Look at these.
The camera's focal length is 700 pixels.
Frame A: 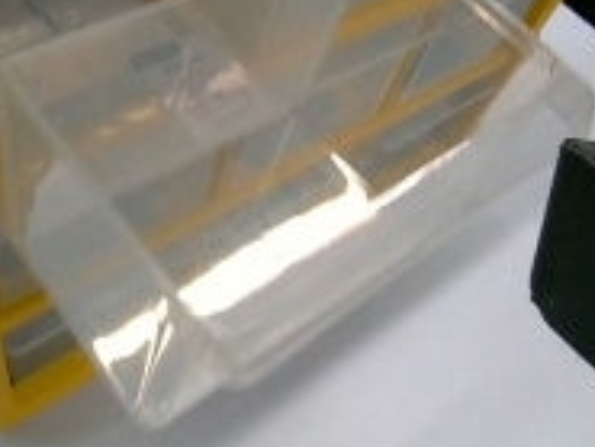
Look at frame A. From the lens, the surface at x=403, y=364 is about 45.8 centimeters away.
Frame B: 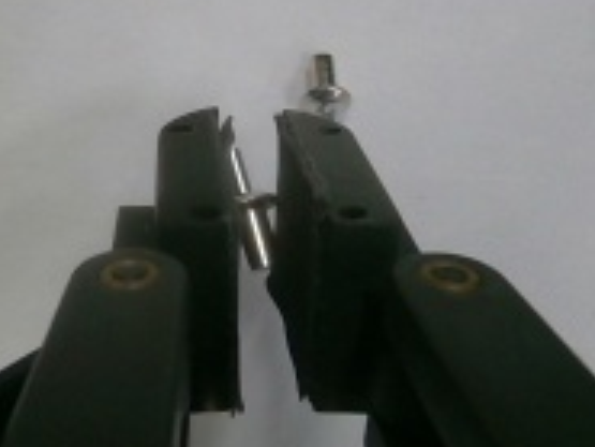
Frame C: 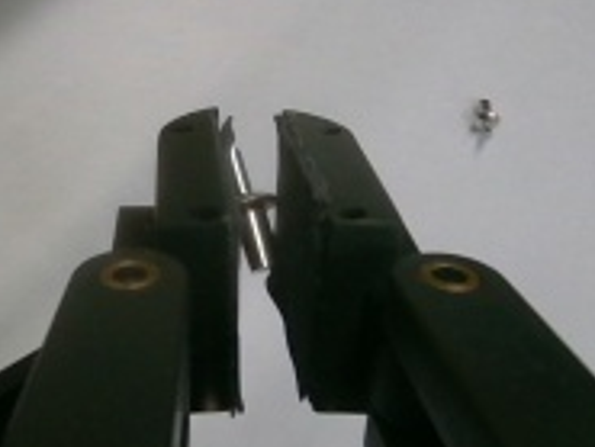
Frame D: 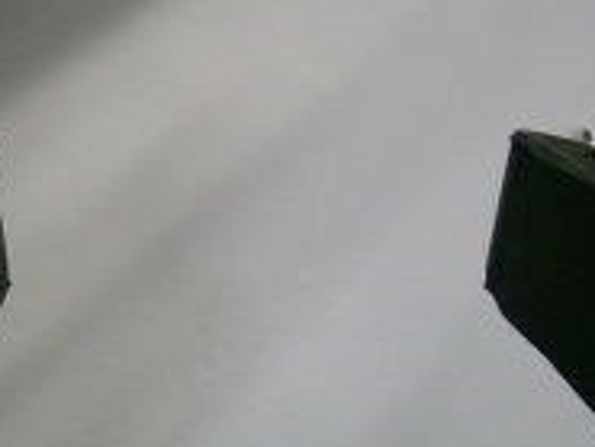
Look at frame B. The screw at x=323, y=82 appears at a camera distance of 13.2 centimeters.
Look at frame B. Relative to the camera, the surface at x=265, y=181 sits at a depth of 11.7 centimeters.
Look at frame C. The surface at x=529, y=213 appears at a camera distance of 25.8 centimeters.
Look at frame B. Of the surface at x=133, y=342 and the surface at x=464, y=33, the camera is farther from the surface at x=464, y=33.
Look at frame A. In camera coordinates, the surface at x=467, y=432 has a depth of 44.2 centimeters.
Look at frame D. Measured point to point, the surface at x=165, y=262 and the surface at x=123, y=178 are 2.8 centimeters apart.
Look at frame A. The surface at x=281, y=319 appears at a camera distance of 12.5 centimeters.
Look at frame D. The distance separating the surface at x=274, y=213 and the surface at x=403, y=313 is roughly 4.8 centimeters.
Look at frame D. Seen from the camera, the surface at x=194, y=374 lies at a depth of 18.4 centimeters.
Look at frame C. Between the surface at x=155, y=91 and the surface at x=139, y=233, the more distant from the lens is the surface at x=155, y=91.
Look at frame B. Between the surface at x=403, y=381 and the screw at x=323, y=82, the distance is 6.6 centimeters.
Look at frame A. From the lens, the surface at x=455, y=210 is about 15.3 centimeters away.
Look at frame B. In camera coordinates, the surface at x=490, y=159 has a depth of 14.1 centimeters.
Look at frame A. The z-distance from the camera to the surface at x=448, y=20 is 19.4 centimeters.
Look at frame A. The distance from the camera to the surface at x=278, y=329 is 12.6 centimeters.
